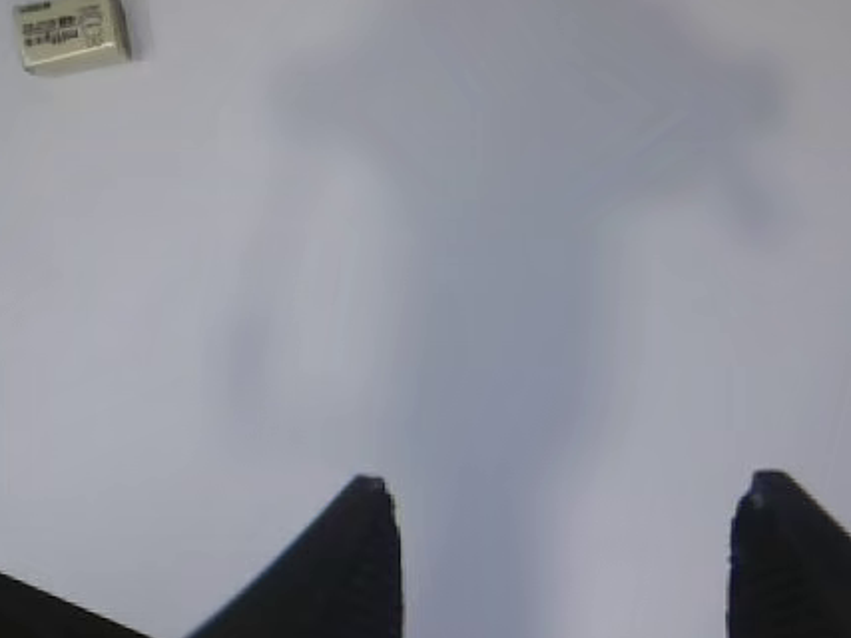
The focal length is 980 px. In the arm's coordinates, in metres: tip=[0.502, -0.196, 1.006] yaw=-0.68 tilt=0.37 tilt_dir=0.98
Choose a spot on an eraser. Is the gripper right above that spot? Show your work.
Eraser: pixel (74, 32)
Where the gripper would land: (566, 334)
Offset right in the picture ≈ -0.163 m
Offset up in the picture ≈ 0.101 m
Picture right, in the arm's axes = (cos(yaw), sin(yaw)) = (cos(-0.68), sin(-0.68)) = (0.778, -0.629)
Picture up, in the arm's axes = (-sin(yaw), cos(yaw)) = (0.629, 0.778)
Move = offset right × picture right + offset up × picture up = -0.163 × (0.778, -0.629) + 0.101 × (0.629, 0.778) = (-0.063, 0.181) m
Goal = tip + move = (0.502, -0.196) + (-0.063, 0.181) = (0.439, -0.015) m
Length of the move = √((-0.063)² + 0.181²) = 0.192 m
Lined up (within 0.02 m)? 0.192 ≥ 0.02, so no
